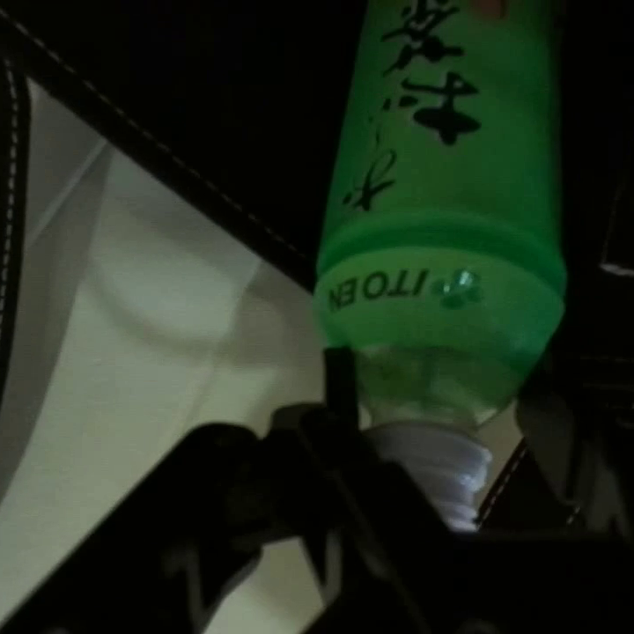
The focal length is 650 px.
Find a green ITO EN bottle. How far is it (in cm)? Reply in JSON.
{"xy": [445, 176], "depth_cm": 15.9}
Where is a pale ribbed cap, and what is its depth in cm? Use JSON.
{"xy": [440, 458], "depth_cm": 13.8}
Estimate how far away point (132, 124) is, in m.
0.185
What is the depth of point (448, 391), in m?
0.145
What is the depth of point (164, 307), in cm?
24.0
